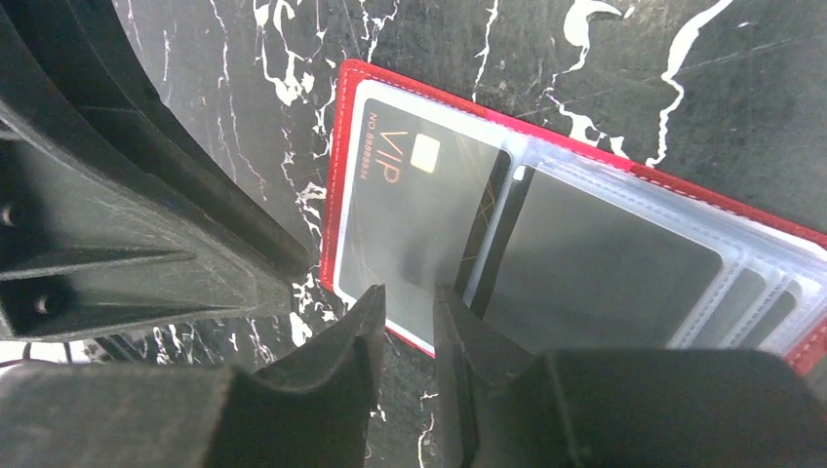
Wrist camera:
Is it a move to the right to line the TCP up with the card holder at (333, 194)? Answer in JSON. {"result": false}
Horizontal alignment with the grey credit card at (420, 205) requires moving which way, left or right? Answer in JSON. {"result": "right"}
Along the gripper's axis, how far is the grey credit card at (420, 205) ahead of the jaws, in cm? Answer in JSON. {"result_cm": 1.9}
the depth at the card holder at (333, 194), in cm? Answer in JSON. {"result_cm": 17.9}
